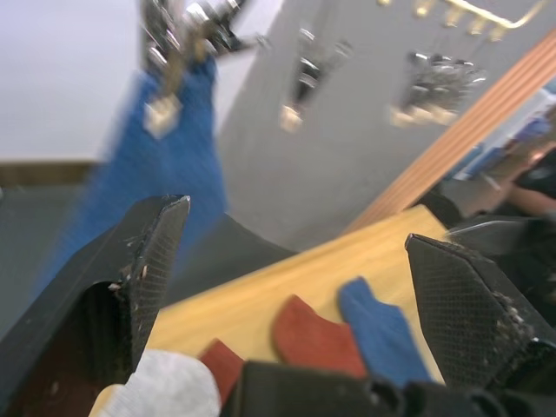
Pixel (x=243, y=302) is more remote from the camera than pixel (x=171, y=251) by 0.261 m.
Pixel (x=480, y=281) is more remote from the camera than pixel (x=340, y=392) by 0.031 m.
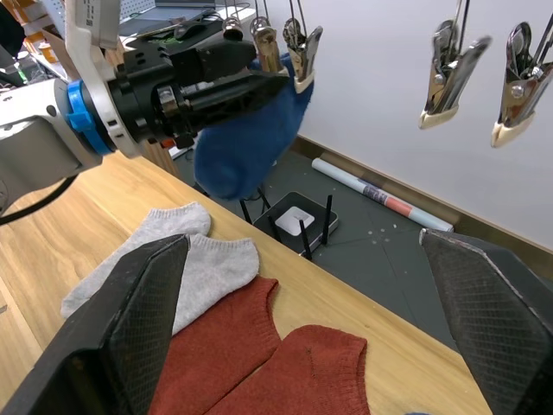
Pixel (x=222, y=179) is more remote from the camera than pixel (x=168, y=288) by 0.218 m.
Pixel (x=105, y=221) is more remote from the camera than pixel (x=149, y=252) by 0.381 m.
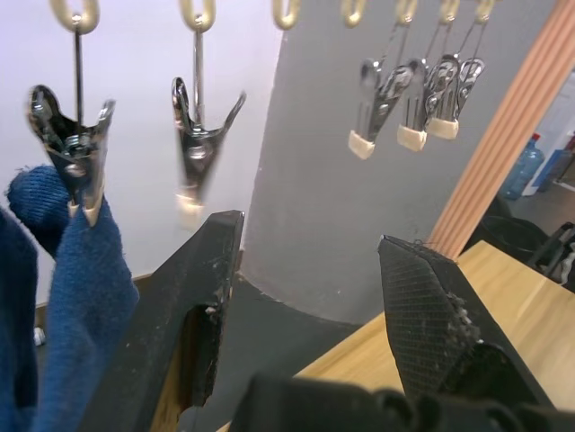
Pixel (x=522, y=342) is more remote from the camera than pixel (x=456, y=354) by 0.324 m.
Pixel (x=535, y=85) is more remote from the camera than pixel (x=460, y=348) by 0.319 m.
